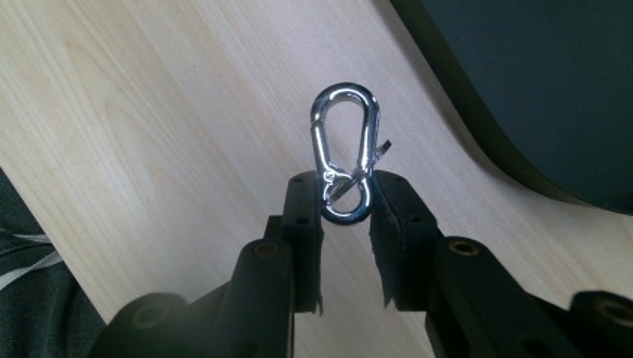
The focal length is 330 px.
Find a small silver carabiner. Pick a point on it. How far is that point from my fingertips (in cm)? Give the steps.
Where the fingertips would meet: pixel (341, 197), depth ≈ 11.2 cm
Small silver carabiner: pixel (336, 182), depth ≈ 10.2 cm
Forward = object depth - fingertip depth = 10.2 - 11.2 = -1.0 cm
Right of the fingertips ≈ -0.2 cm
Down from the fingertips ≈ -0.5 cm
Total distance = √(forward² + right² + down²) = √((-1.0)² + (-0.2)² + (-0.5)²) = 1.1 cm
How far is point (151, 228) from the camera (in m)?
0.17
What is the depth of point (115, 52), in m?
0.17
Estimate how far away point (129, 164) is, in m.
0.17
